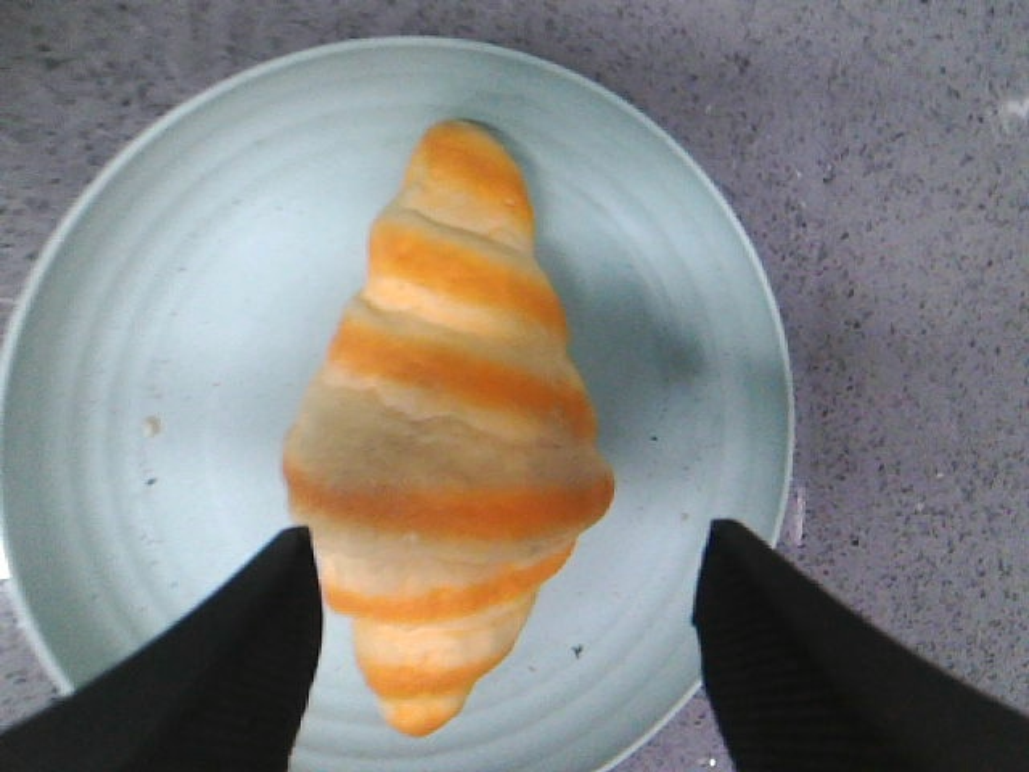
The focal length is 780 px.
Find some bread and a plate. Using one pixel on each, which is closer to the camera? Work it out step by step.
Bread: pixel (447, 475), depth ≈ 17.6 cm
Plate: pixel (187, 290), depth ≈ 20.1 cm
Compare the depths: 17.6 < 20.1
Closer to the camera: bread
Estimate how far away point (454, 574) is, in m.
0.182
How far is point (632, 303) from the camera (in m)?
0.236
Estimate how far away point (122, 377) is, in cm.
19.7
